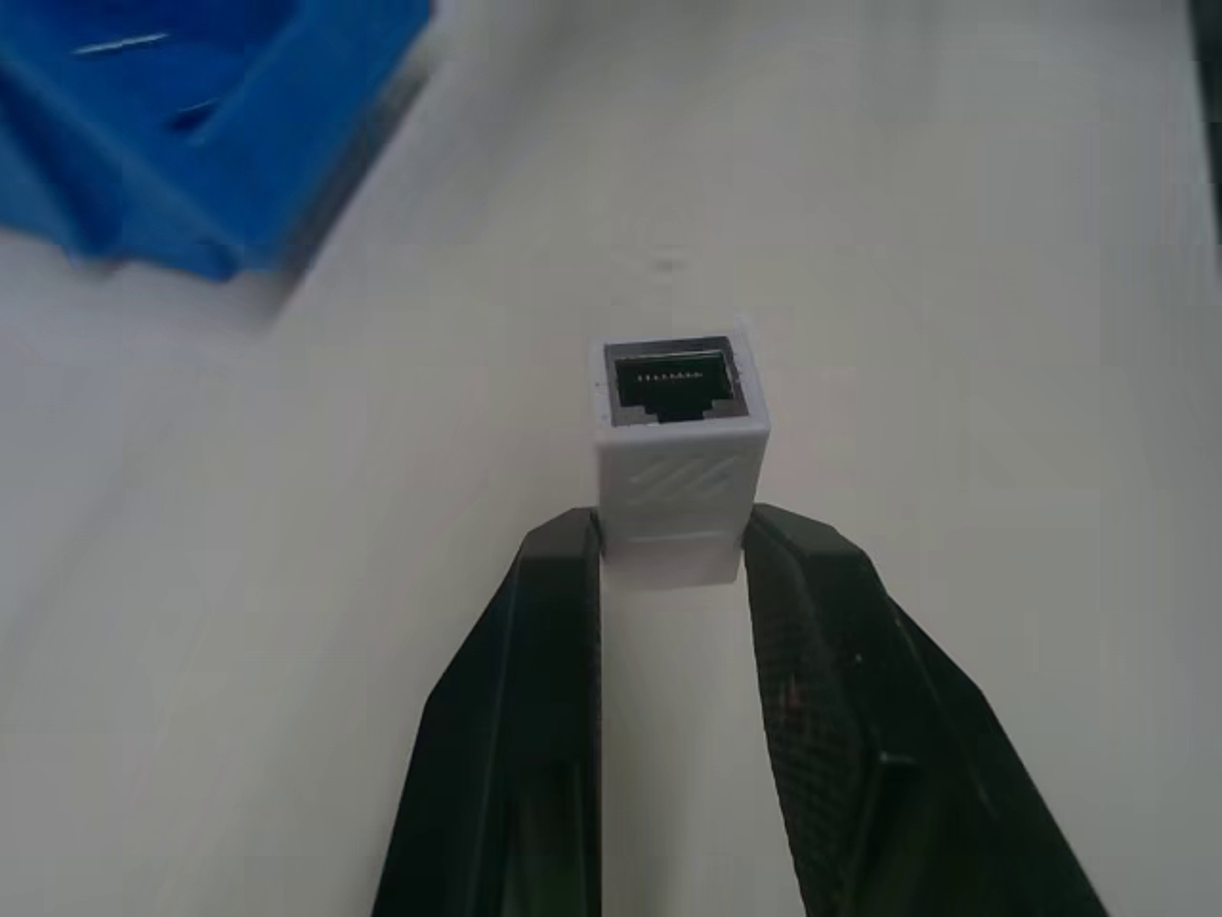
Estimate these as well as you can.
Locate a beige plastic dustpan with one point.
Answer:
No beige plastic dustpan in view, so I can't say.
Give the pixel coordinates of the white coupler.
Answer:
<674, 444>
